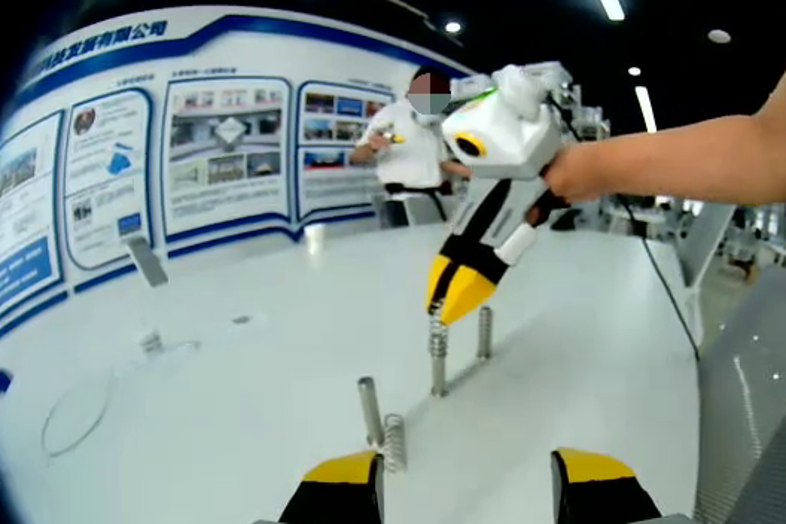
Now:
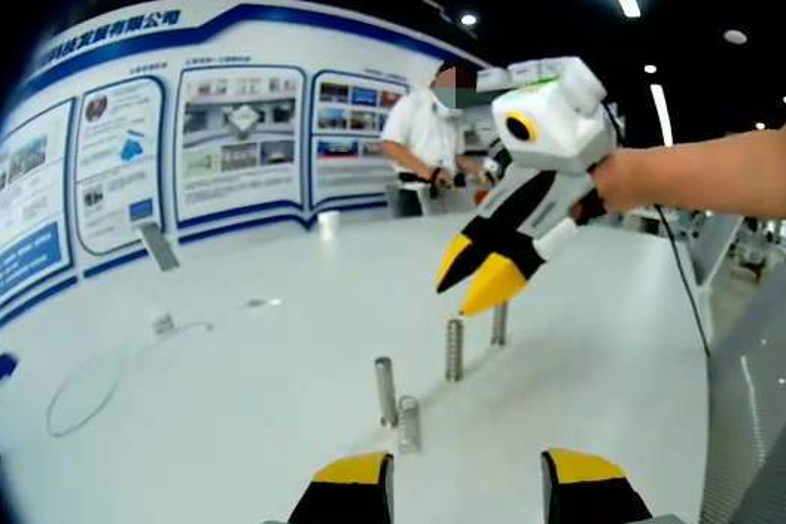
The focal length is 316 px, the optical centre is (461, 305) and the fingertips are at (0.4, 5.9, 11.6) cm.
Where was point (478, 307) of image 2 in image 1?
[455, 316]
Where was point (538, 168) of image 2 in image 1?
[496, 178]
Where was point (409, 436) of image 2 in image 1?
[396, 454]
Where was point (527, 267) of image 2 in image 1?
[493, 274]
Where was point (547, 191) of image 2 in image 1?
[504, 199]
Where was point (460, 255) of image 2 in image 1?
[440, 272]
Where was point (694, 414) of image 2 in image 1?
[685, 419]
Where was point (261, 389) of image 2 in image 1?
[249, 407]
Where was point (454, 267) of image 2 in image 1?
[438, 286]
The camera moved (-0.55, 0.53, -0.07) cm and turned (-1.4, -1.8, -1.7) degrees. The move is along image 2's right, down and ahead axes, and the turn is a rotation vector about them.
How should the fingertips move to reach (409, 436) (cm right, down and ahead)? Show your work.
Same point in image 1: (396, 454)
Lens distortion: too large to triangulate
Depth by eye ≈ 21.6 cm
Right of the camera ≈ -3.8 cm
Down from the camera ≈ 9.6 cm
Offset = (right, down, depth) - fingertips = (-3.8, 9.6, 21.6) - (0.4, 5.9, 11.6) = (-4.2, 3.7, 10.0) cm
Would closing now pinch that exact spot? no
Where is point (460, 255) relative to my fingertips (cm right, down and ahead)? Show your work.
Same point in image 1: (440, 272)
Lens distortion: small
With the camera's turn undone = (440, 272) rotated by (1.4, 1.8, 1.7) degrees = (451, 264)
Shift in x = 451 - 460 = -9 px, too small to triangulate
Depth by eye ≈ 23.8 cm
Right of the camera = (x - centre x) · depth / focal length = (460 - 461) · 23.8 / 316 = -0.1 cm
Down from the camera = (y - centre y) · depth / focal length = (255 - 305) · 23.8 / 316 = -3.8 cm
Offset = (right, down, depth) - fingertips = (-0.1, -3.8, 23.8) - (0.4, 5.9, 11.6) = (-0.5, -9.7, 12.2) cm
Would closing now pinch that exact spot? no
